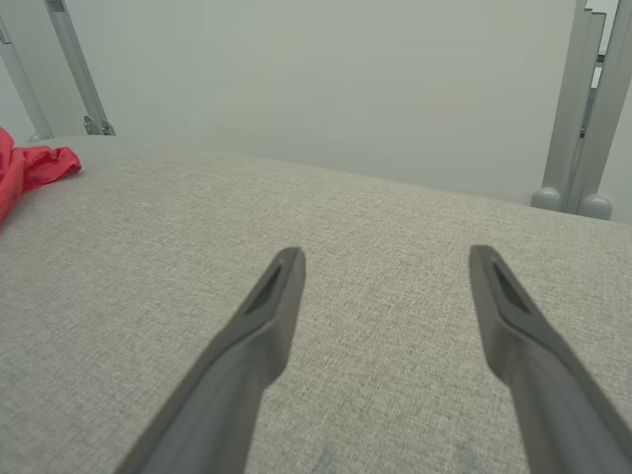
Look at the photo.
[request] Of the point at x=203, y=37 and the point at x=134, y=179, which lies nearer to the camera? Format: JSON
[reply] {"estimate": "point at x=134, y=179"}
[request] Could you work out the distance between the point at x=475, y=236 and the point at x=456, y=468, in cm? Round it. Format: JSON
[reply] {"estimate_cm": 15}
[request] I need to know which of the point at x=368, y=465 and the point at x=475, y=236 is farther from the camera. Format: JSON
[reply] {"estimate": "point at x=475, y=236"}
